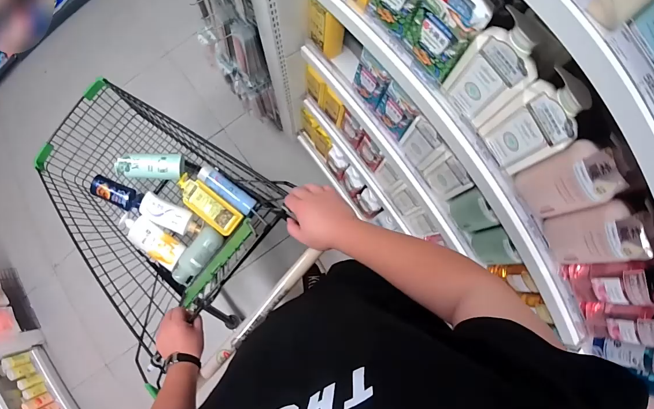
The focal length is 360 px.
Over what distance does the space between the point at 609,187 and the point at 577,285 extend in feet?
0.82

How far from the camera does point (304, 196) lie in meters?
0.62

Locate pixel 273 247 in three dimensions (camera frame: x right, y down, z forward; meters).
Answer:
(-0.249, 0.204, 1.647)

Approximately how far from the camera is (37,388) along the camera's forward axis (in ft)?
3.66

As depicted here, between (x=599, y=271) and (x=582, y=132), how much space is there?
25.4 cm

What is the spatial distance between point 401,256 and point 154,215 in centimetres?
88.4

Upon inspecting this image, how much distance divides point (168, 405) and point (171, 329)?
17.2 cm

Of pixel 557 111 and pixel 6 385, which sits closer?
pixel 557 111

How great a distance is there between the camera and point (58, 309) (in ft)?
4.79

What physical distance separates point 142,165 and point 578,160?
3.838 feet

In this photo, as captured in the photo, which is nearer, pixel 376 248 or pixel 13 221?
pixel 376 248

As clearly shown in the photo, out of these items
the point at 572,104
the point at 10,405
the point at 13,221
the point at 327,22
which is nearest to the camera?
the point at 572,104

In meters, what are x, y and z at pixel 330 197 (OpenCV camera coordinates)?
(0.007, -0.012, 0.612)

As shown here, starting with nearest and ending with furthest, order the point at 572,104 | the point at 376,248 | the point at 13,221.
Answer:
the point at 572,104 < the point at 376,248 < the point at 13,221

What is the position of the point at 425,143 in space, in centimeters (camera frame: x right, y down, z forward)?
(20.5, -12.7, 70.8)

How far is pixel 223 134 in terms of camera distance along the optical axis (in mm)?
1673

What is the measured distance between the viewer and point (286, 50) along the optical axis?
0.91 meters

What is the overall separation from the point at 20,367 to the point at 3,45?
82.73 inches

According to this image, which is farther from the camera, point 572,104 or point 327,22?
point 327,22

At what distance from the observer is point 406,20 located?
0.49 metres

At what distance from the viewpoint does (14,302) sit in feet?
4.13

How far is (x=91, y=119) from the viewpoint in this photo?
0.93 m

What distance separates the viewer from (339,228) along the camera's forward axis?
56.5 cm
